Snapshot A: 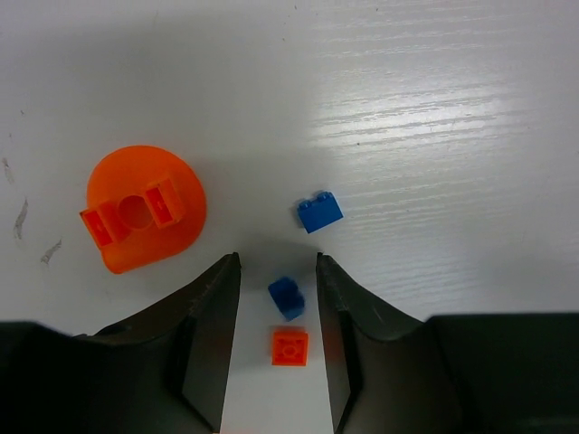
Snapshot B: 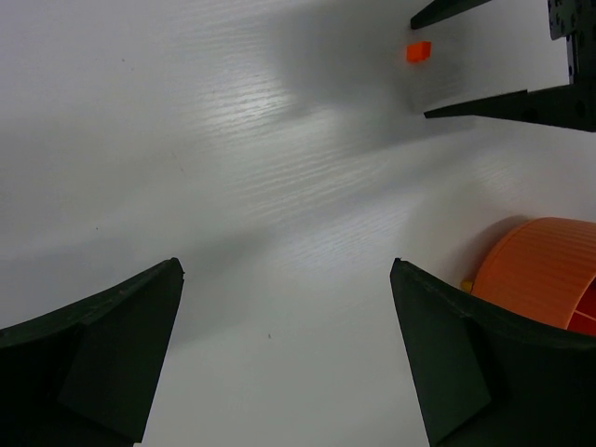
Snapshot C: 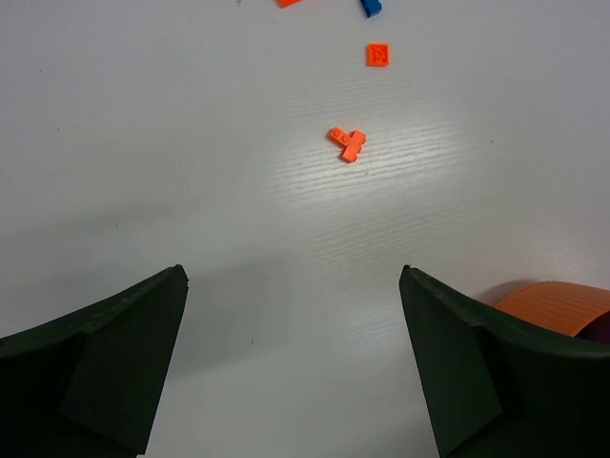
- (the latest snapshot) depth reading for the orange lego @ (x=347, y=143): 29 cm
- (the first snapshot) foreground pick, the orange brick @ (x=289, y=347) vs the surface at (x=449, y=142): The surface at (x=449, y=142)
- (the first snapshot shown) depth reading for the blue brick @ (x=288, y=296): 15 cm
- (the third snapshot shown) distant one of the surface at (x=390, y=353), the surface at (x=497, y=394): The surface at (x=390, y=353)
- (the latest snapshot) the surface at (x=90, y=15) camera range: 26 cm
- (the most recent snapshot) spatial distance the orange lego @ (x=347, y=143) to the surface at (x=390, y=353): 18 cm
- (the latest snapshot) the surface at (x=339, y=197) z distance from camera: 30 cm
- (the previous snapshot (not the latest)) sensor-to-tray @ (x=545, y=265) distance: 26 cm
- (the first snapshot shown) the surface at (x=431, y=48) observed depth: 13 cm
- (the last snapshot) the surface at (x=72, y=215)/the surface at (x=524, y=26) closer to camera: The surface at (x=72, y=215)
